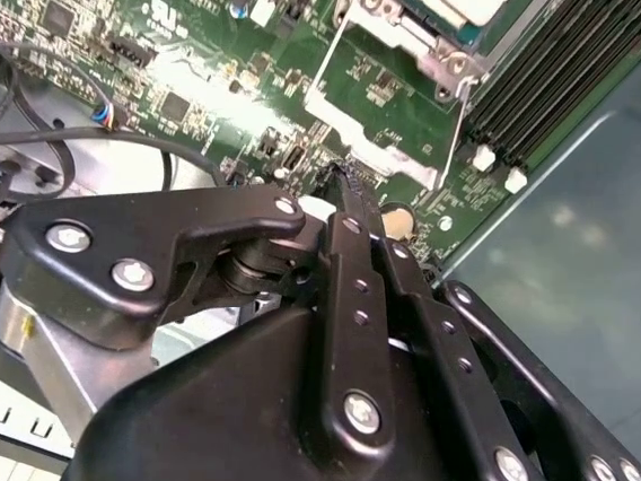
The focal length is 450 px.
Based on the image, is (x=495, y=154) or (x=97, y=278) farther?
(x=495, y=154)

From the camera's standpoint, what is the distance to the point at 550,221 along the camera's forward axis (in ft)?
0.661

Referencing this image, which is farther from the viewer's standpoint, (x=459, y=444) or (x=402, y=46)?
(x=402, y=46)

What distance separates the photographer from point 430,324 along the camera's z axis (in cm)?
9.8

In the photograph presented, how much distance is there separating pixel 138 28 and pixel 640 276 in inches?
8.56

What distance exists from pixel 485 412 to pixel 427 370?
0.014 metres

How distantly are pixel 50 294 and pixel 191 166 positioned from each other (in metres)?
0.179

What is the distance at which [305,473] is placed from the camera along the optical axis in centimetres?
6.1

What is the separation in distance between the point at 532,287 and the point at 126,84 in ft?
0.661

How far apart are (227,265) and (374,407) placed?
0.191 feet

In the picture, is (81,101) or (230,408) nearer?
(230,408)

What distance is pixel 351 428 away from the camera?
0.203 ft

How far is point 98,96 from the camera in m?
0.201

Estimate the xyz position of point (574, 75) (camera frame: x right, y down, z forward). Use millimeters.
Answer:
(113, -73, 197)

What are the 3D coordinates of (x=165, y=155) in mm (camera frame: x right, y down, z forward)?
(-78, -43, 222)

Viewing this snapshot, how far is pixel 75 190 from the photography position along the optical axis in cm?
24.6

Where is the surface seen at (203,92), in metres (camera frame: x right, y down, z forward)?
(-0.054, -0.069, 0.204)

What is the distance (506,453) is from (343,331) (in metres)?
0.032

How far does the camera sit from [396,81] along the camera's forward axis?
201mm

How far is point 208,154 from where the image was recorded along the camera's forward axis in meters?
0.220

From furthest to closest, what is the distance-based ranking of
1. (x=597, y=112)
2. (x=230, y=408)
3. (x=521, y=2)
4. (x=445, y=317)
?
1. (x=597, y=112)
2. (x=521, y=2)
3. (x=445, y=317)
4. (x=230, y=408)

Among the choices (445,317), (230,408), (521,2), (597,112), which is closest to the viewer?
(230,408)

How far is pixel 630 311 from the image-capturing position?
0.149 meters
